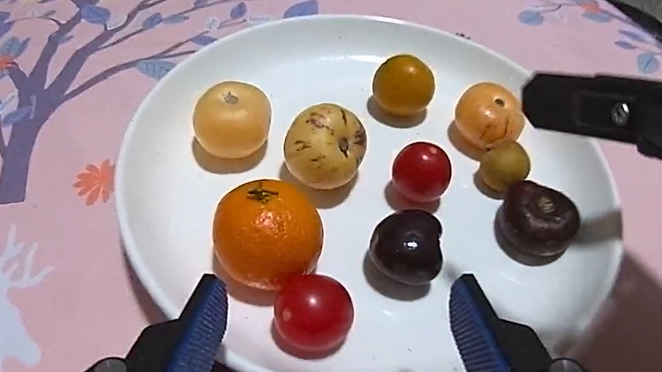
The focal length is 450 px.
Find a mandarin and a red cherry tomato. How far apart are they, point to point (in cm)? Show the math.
Mandarin: at (269, 230), depth ≈ 16.6 cm
Red cherry tomato: at (422, 171), depth ≈ 20.8 cm
Gap in the image plane ≈ 6.9 cm
Depth gap = 20.8 − 16.6 = 4.2 cm
Total distance = √(gap in the image plane² + depth gap²) = √(6.9² + 4.2²) = 8.1 cm
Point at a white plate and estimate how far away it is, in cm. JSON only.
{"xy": [398, 361], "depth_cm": 16.7}
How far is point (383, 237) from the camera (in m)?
0.184
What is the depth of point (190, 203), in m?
0.214
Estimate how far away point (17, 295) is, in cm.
17.5
